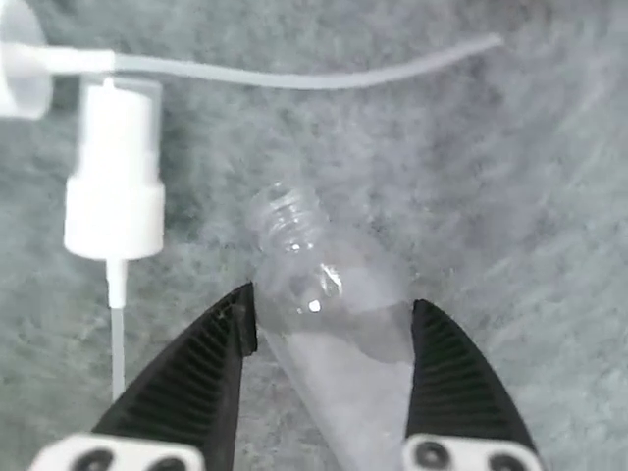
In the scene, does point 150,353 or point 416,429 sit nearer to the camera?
point 416,429

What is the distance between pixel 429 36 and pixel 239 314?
0.325ft

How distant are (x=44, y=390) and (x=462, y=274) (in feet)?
0.47

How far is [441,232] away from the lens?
156mm

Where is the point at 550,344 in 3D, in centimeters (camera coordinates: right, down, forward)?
(9.8, 4.7, 19.1)

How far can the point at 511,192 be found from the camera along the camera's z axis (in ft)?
0.52

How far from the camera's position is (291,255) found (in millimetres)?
133

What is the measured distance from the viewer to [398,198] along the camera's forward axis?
14.8cm

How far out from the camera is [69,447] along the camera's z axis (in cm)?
7.2

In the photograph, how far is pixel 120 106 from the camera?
10.5cm

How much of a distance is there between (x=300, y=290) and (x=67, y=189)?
0.220 feet

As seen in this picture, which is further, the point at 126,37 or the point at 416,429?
the point at 126,37

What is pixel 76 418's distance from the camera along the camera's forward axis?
14.0 centimetres

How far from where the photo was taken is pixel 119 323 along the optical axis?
5.30 inches

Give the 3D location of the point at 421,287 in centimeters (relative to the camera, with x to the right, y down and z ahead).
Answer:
(3.5, 1.8, 16.0)

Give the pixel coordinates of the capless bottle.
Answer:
(324, 329)

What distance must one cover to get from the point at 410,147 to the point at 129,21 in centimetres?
8.7

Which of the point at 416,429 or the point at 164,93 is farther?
the point at 164,93
